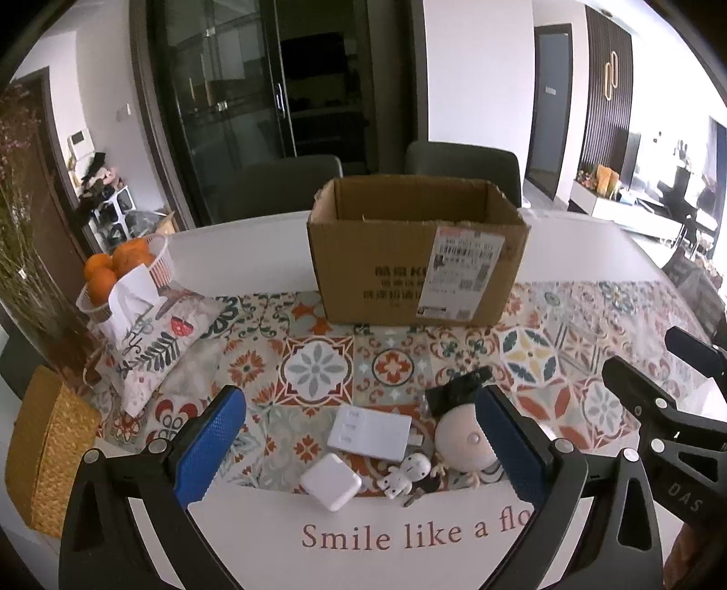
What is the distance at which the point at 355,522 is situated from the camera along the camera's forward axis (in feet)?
0.67

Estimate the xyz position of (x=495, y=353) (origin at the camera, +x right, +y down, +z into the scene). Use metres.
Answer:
(0.172, 0.057, 0.323)

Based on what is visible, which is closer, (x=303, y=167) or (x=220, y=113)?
(x=303, y=167)

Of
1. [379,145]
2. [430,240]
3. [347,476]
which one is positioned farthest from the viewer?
[379,145]

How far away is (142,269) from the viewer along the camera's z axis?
0.30 m

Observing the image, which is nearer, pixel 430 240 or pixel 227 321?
pixel 430 240

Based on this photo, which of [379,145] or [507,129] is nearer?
[507,129]

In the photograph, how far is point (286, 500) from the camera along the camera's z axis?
0.721ft

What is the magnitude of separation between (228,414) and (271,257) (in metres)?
0.46

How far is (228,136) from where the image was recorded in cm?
124.6

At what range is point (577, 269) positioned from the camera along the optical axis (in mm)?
430

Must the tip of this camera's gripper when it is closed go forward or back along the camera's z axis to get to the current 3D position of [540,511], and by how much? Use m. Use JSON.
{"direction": "back", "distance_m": 0.089}

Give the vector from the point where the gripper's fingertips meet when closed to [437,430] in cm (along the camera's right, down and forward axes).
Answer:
(7.4, 8.3, 11.4)

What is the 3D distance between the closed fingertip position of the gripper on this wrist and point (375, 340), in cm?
22.6

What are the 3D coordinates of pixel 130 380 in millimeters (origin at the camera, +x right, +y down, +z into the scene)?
(-300, 93, 264)

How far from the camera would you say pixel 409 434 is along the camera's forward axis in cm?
25.1

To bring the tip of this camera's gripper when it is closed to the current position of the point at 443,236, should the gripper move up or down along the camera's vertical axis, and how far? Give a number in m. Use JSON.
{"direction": "up", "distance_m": 0.107}

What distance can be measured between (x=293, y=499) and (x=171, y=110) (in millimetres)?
1888

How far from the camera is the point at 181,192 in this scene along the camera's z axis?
141.2 cm

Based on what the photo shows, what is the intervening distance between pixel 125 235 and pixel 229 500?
186.7cm

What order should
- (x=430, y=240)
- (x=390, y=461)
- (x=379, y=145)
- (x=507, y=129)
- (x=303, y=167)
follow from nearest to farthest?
(x=390, y=461) < (x=430, y=240) < (x=303, y=167) < (x=507, y=129) < (x=379, y=145)

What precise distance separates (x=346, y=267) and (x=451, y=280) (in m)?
0.12

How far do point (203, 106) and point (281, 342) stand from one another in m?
1.59

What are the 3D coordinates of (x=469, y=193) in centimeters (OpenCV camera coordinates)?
(15.8, -16.7, 36.0)

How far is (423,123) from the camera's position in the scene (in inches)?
44.67

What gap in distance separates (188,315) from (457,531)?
0.42 m

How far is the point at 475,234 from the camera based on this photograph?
0.26 m
